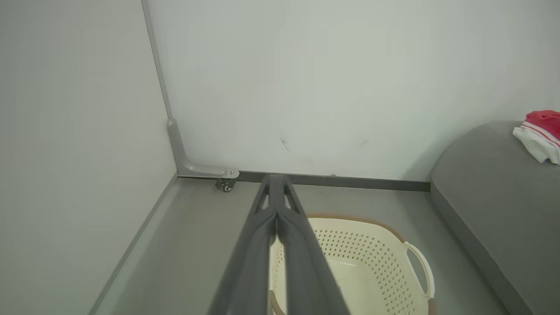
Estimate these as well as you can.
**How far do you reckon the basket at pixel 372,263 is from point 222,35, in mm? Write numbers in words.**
six hundred sixty-three millimetres

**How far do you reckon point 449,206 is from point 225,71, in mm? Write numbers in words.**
seven hundred forty-six millimetres

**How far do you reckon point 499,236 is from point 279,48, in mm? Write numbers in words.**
six hundred seventy-four millimetres

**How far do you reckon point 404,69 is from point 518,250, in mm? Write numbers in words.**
four hundred seventy-six millimetres

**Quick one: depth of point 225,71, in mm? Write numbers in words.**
five hundred seventy-two millimetres

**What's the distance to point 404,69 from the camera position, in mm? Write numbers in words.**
five hundred fifty-eight millimetres

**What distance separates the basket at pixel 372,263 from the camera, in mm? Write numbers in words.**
five hundred fifteen millimetres

